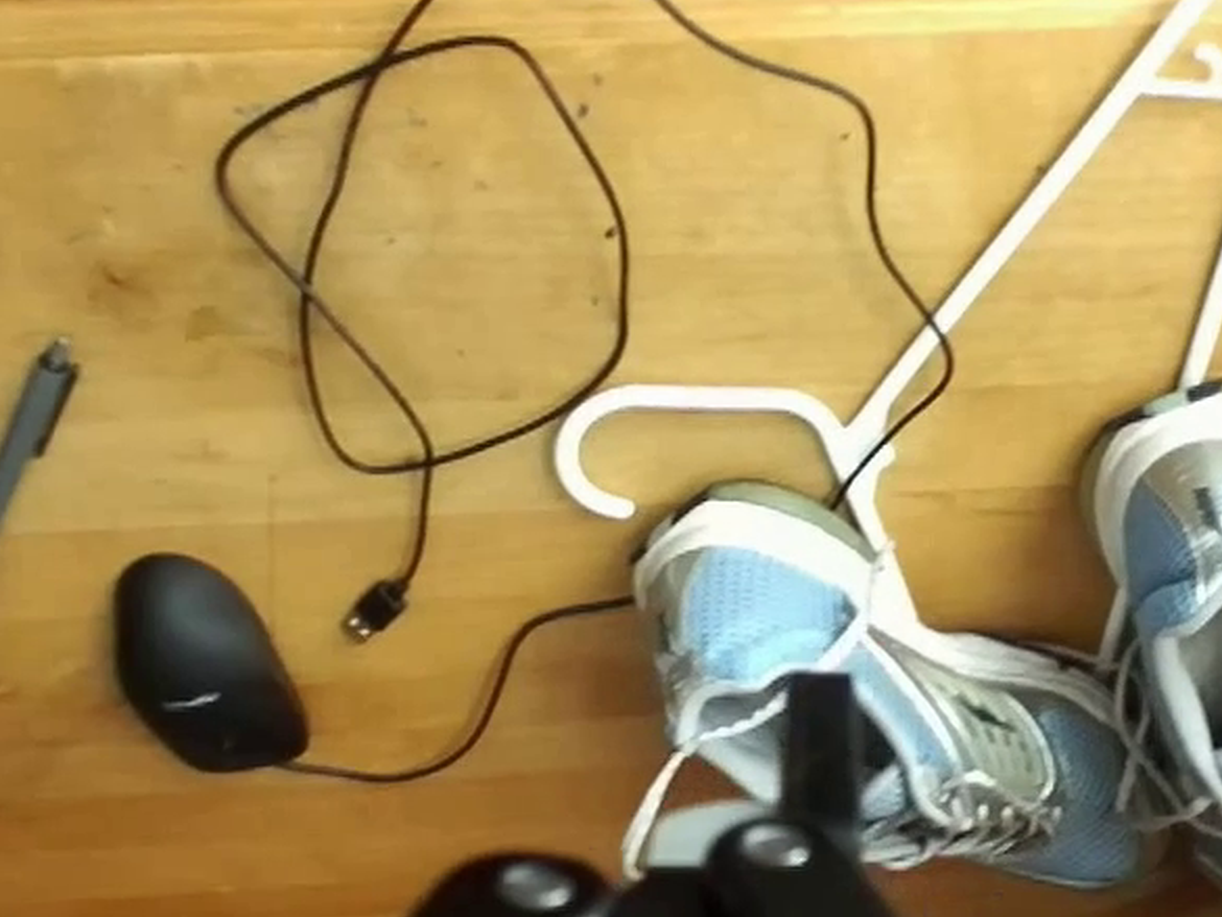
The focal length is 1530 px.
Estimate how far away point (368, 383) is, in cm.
55.7
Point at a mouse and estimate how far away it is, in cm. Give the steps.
Position in the image: (205, 663)
Endpoints: (146, 555), (246, 772)
Apparent span = √((246 − 146)² + (772 − 555)²) = 239 px
True span ≈ 10.0 cm
Distance = focal length × true span ÷ apparent span = 1530 × 10.0 ÷ 239 = 64.0 cm
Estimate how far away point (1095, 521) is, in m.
0.605
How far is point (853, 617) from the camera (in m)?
0.566
